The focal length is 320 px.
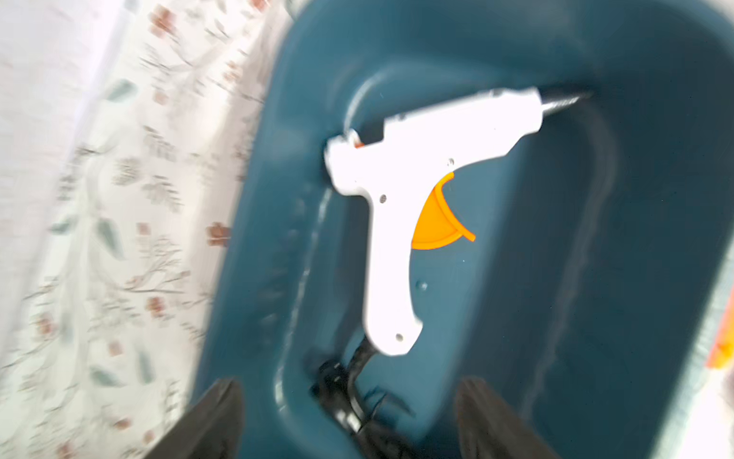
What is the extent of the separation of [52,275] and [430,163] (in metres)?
0.293

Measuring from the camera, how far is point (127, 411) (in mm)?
228

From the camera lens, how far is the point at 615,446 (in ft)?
0.401

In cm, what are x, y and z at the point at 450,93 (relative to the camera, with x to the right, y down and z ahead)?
(4.2, -6.5, 16.1)

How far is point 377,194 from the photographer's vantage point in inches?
6.40

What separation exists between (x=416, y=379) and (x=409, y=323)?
0.034 meters

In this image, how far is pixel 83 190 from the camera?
9.03 inches

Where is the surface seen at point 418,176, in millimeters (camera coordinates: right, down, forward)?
(25, -25, 158)

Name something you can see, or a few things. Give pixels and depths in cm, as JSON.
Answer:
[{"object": "white glue gun", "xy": [393, 248], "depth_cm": 16.2}]

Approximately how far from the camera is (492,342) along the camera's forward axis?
0.165 m

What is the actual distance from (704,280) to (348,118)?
155mm

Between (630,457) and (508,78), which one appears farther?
(508,78)

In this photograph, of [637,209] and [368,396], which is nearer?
[637,209]

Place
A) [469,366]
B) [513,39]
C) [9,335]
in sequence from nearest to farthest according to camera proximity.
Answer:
1. [513,39]
2. [469,366]
3. [9,335]

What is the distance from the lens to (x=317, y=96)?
0.469ft

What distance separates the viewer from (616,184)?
147 mm

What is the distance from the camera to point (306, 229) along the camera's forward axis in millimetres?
170

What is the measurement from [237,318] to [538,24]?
6.63 inches
